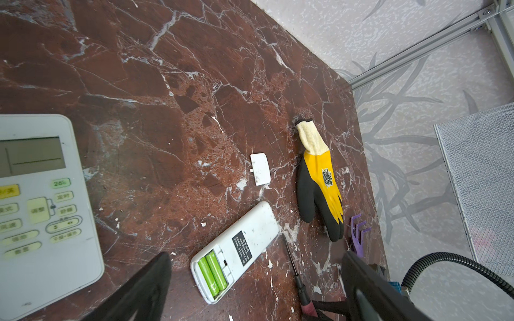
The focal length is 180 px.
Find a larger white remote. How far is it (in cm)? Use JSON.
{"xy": [41, 208], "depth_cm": 13.2}
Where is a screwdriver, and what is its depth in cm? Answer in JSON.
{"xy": [289, 255], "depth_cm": 30.6}
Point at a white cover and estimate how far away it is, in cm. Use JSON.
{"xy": [260, 168], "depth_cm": 29.7}
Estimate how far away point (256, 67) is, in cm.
35.3
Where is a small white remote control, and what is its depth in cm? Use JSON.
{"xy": [236, 250], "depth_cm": 22.5}
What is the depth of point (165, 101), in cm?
22.3
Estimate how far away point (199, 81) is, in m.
0.261
